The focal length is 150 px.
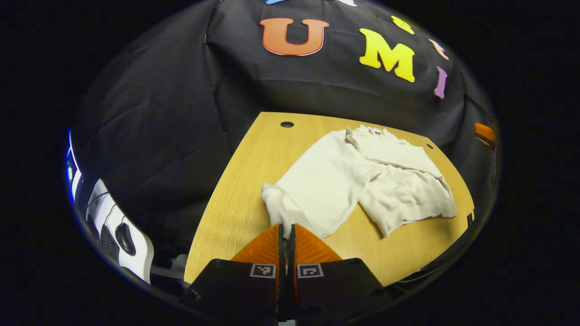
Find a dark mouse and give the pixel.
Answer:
(124,237)

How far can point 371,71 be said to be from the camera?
1.536ft

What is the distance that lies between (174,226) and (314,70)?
1185 mm

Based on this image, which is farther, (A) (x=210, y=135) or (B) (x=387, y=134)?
(A) (x=210, y=135)

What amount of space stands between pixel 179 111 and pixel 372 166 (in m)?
0.736

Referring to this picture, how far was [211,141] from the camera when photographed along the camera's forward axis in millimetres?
662

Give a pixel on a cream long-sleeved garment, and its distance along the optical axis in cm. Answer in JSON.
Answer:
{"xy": [331, 181], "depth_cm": 29.9}

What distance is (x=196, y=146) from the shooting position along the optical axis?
0.600m

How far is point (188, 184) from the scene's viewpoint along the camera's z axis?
0.619 m

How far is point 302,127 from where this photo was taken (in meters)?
0.517

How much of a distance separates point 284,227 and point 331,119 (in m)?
0.589

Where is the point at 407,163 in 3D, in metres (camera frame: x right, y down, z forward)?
(0.383, -0.011, 0.355)

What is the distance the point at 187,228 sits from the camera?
651mm

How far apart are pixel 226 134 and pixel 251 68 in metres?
0.434

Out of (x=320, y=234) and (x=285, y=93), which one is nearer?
(x=320, y=234)

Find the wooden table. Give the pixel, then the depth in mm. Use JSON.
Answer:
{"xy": [244, 181], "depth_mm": 303}

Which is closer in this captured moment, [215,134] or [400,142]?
[400,142]

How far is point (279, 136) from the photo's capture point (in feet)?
1.487

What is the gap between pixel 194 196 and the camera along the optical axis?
2.215 feet

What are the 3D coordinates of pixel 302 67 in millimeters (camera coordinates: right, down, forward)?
(59, -503, 505)
